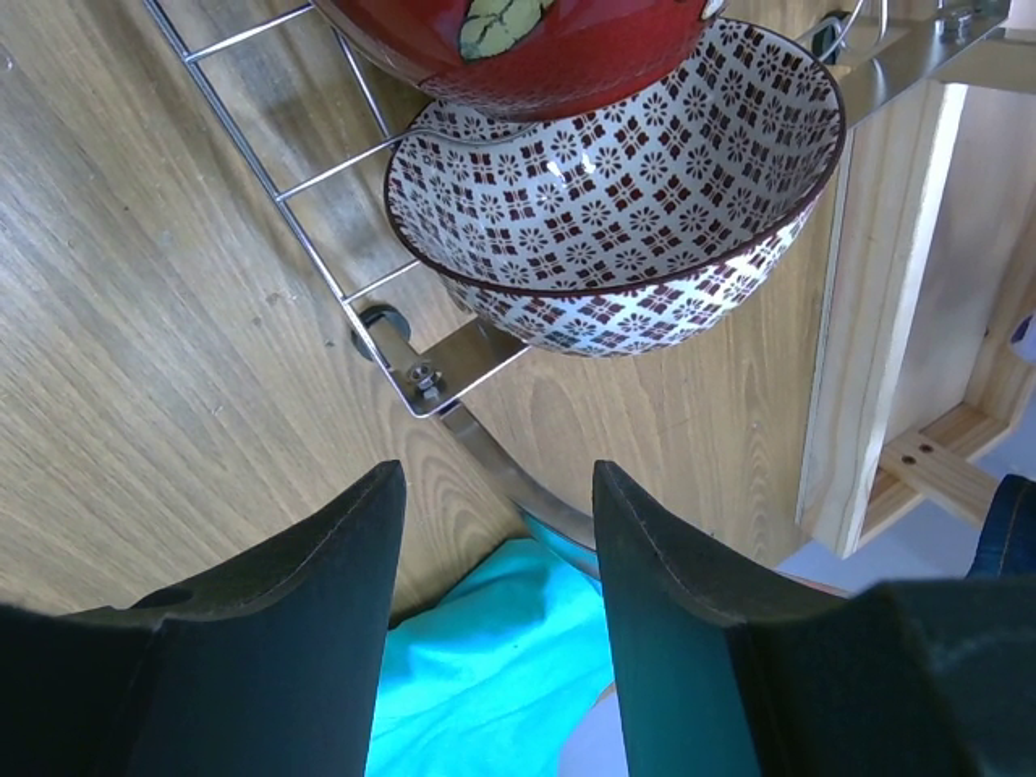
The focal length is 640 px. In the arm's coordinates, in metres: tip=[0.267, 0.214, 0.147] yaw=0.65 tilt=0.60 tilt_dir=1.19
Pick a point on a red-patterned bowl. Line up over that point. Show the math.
Red-patterned bowl: at (594, 209)
Where the gripper would land: (331, 282)
Gap right in the image ≈ 0.068 m
Gap up in the image ≈ 0.036 m
Image right, in the arm's axes = (cos(yaw), sin(yaw)) = (cos(0.65), sin(0.65)) = (0.796, 0.605)
Image up, in the arm's axes = (-sin(yaw), cos(yaw)) = (-0.605, 0.796)
Move = gap right × image right + gap up × image up = 0.068 × (0.796, 0.605) + 0.036 × (-0.605, 0.796) = (0.032, 0.070) m
New position = tip + move = (0.267, 0.214) + (0.032, 0.070) = (0.299, 0.284) m
Distance to move = √(0.032² + 0.070²) = 0.077 m
Already lined up (within 0.02 m)? 0.077 ≥ 0.02, so no
